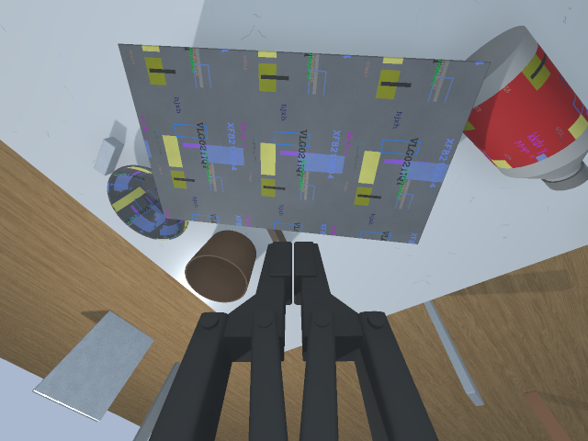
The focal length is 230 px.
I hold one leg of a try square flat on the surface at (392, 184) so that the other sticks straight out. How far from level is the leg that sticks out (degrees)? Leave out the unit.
90
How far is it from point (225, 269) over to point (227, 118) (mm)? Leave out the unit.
270
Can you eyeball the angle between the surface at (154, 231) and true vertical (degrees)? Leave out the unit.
34
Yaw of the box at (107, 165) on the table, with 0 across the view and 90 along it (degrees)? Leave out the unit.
50
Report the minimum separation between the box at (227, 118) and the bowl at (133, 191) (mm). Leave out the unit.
15
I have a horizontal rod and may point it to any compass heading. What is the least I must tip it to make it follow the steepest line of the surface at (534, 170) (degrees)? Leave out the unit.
41
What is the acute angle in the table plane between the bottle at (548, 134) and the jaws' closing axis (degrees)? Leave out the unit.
37
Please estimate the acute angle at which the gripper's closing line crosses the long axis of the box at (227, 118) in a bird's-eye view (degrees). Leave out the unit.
3
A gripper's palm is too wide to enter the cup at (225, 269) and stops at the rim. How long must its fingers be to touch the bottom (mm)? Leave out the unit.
59
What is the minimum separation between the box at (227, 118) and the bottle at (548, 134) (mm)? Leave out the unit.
4
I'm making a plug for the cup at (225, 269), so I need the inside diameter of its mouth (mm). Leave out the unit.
84
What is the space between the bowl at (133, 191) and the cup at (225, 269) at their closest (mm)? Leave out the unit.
32
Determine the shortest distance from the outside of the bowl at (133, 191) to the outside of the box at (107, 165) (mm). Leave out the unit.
27
